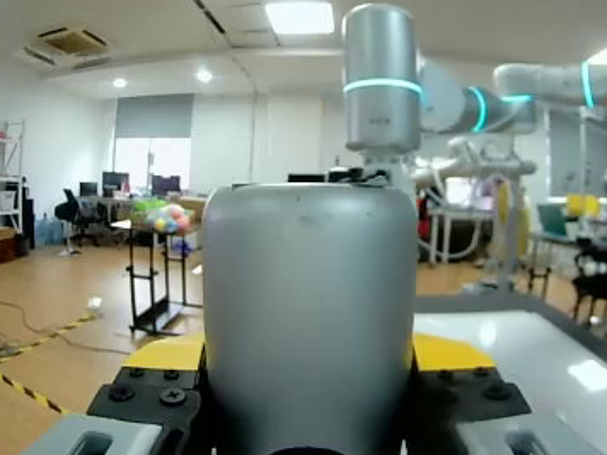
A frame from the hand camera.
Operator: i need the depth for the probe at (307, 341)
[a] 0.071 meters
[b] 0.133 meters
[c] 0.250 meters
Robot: [a]
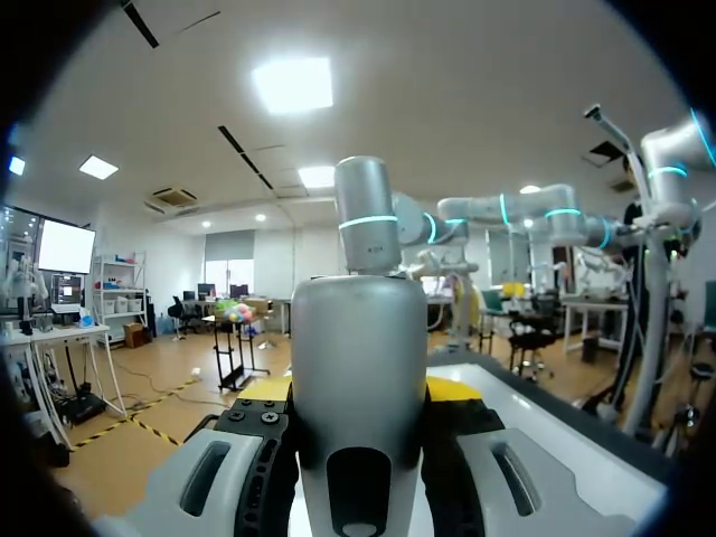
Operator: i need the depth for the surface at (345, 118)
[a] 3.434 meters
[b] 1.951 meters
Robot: [b]
